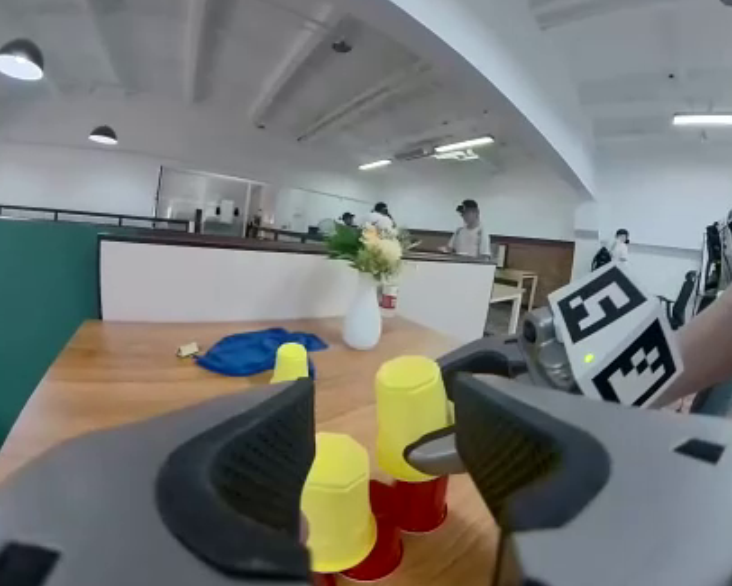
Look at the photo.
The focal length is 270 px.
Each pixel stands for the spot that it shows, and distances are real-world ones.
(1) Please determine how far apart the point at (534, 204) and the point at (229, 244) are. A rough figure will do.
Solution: I get 4.9 meters.
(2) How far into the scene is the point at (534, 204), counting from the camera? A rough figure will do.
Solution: 4.0 meters from the camera.
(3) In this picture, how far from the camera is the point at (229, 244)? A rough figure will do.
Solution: It's 0.7 meters away.
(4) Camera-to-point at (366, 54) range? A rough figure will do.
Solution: Maybe 2.6 meters.
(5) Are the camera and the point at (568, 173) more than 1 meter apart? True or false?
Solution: true
